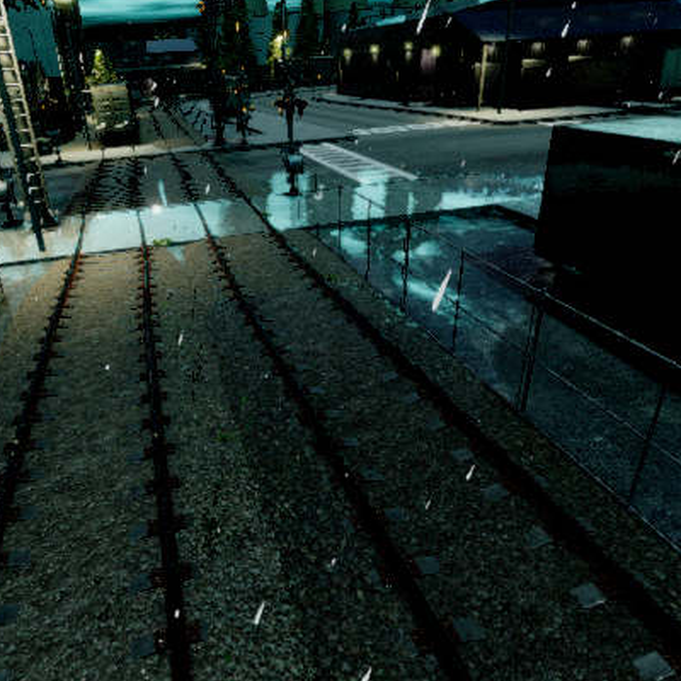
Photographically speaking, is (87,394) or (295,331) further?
(295,331)

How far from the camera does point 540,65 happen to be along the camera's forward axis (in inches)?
2220

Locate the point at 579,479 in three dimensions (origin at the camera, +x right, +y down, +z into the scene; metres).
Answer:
(3.10, 1.83, 7.81)

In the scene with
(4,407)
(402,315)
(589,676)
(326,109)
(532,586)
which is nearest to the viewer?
(589,676)

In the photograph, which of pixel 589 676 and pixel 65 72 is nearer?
pixel 589 676

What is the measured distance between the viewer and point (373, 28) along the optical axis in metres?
65.2

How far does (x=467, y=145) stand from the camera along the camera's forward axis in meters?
34.6

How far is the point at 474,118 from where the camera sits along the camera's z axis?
45444 mm

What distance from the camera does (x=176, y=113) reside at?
2538 inches

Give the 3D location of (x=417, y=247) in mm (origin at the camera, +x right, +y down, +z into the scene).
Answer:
(2361, -2971, 17789)

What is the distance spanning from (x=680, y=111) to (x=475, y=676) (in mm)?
51483

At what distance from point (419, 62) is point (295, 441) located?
5810 cm

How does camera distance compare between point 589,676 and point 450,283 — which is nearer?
point 589,676

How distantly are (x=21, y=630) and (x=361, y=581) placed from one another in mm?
3614

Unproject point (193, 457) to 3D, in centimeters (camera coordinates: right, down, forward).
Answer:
(-217, 170, 779)

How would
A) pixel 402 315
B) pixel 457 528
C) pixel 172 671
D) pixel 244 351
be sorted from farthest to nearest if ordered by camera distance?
pixel 402 315, pixel 244 351, pixel 457 528, pixel 172 671

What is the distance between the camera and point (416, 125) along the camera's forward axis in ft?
148

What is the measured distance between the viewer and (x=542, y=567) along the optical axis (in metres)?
6.40

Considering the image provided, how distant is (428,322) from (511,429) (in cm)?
399

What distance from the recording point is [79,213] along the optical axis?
829 inches

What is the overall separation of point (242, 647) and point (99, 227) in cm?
1729

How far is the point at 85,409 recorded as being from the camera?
28.8 feet

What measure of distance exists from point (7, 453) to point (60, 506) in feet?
5.38
